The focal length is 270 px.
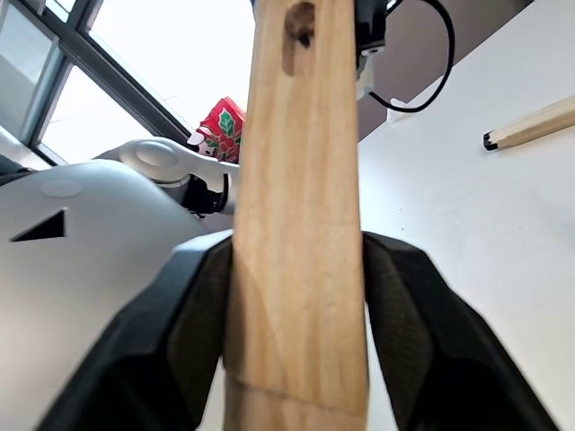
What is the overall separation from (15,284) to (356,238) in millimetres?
145

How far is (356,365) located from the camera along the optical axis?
72 millimetres

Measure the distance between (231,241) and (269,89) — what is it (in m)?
0.062

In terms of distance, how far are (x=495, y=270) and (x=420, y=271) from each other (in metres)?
0.260

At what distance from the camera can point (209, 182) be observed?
29.1 centimetres

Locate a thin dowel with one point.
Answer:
(530, 126)

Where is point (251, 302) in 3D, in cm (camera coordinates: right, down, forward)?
(-1.2, 2.2, 8.1)

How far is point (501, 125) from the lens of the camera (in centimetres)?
40.9

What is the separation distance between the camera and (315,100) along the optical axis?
4.01 inches

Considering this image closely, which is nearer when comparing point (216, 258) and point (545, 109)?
point (216, 258)

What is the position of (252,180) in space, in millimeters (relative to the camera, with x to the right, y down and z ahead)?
(-14, -18, 98)

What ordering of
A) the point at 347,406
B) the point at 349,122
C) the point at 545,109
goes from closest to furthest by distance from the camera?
the point at 347,406 < the point at 349,122 < the point at 545,109

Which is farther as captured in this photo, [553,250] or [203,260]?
[553,250]

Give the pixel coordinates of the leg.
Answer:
(301, 224)

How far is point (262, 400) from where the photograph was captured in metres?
0.075

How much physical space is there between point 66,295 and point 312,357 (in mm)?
117

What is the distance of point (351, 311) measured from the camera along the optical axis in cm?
7.5

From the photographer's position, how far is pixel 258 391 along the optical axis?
76mm

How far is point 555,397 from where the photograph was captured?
171 mm
